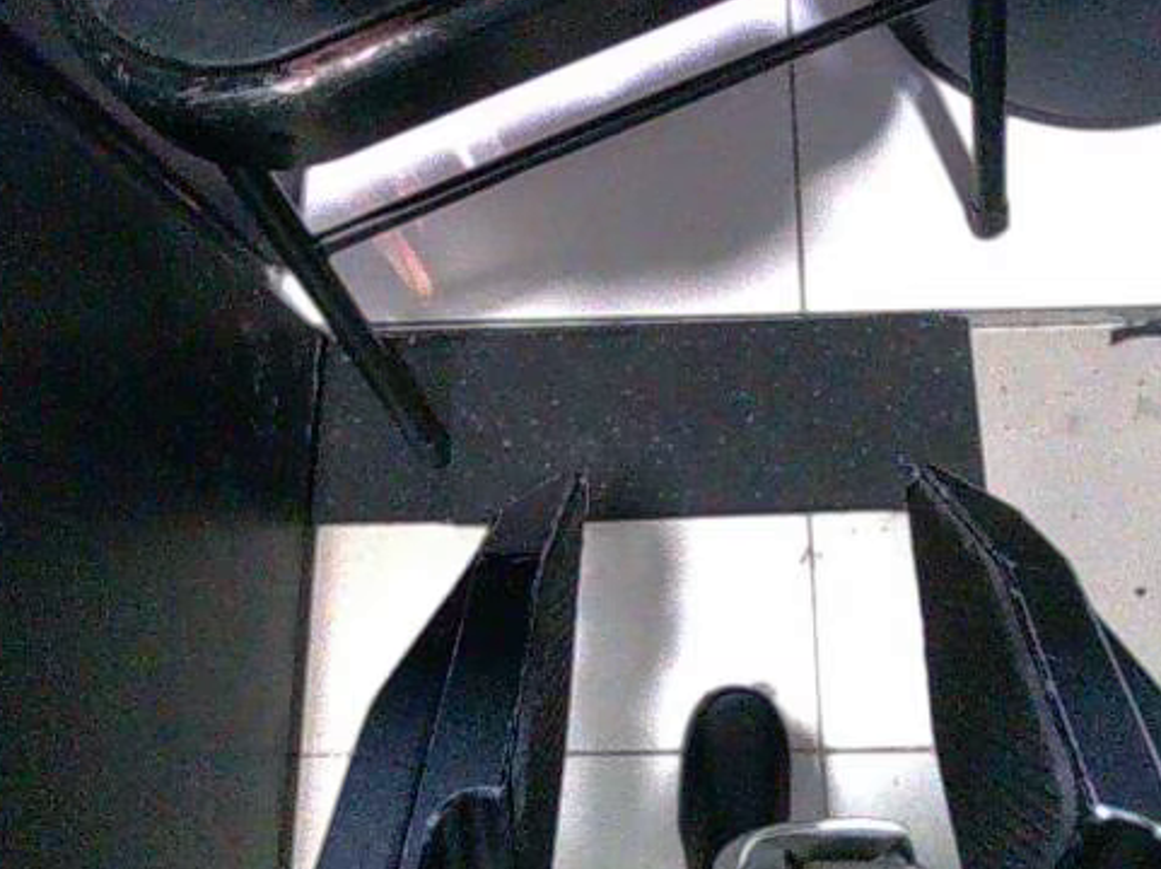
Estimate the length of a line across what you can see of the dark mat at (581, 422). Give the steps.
Physical span ≈ 43.9 cm
Opposite edges: (326, 432), (973, 409)
Span in the image = √((973 - 326)² + (432 - 409)²) = 647 px
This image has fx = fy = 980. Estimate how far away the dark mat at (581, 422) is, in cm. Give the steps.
Distance from the camera = focal length × physical span / span in the image = 980 × 43.9 / 647 = 66.5 cm
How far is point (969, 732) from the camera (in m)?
0.09
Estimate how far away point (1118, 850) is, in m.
0.07
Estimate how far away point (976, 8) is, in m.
0.55
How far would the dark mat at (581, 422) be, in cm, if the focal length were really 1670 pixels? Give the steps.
Distance from the camera = focal length × physical span / span in the image = 1670 × 43.9 / 647 = 113.3 cm
